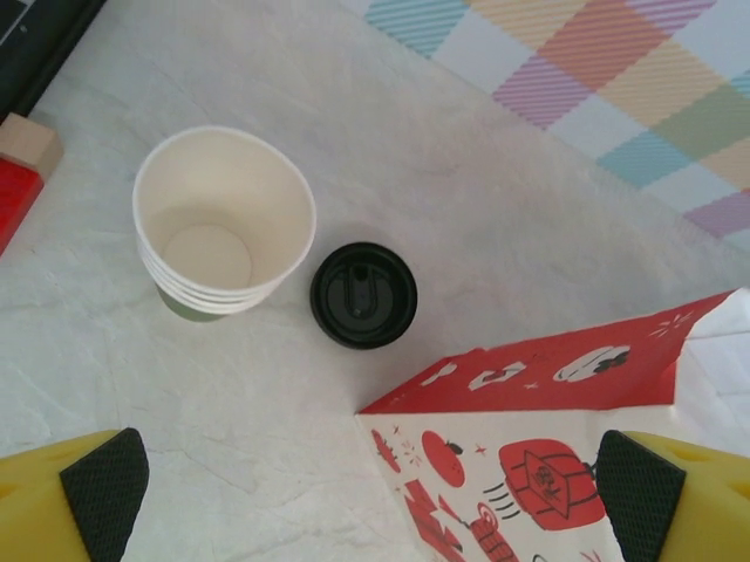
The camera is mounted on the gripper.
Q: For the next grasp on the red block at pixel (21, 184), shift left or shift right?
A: Left.
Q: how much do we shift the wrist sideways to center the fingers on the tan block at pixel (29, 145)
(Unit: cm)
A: Left by 23.1 centimeters.
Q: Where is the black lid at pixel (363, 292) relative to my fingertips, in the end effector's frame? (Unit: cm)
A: Left by 0.4 centimeters / down by 11.1 centimeters / forward by 28.8 centimeters.
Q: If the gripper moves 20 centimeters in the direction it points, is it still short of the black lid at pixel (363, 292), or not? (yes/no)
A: Yes.
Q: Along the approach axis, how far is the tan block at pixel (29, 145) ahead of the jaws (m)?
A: 0.253 meters.
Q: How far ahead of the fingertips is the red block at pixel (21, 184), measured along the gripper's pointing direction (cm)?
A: 24.3 centimeters.
